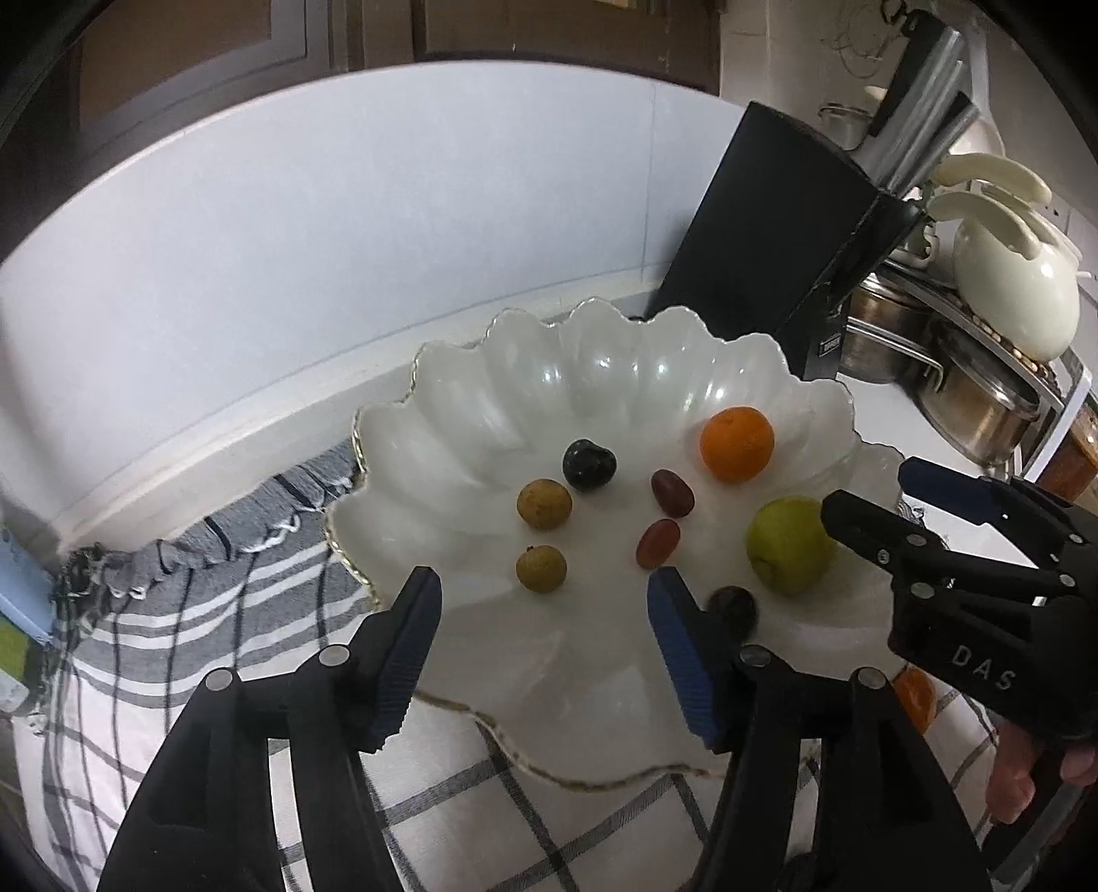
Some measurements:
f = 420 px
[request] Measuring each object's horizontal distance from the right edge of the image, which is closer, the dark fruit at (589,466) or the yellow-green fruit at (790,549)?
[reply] The yellow-green fruit
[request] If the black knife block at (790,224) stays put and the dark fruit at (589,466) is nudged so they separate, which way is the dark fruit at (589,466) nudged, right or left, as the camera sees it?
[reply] Left
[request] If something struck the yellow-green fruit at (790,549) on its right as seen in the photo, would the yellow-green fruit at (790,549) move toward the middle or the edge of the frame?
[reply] The middle
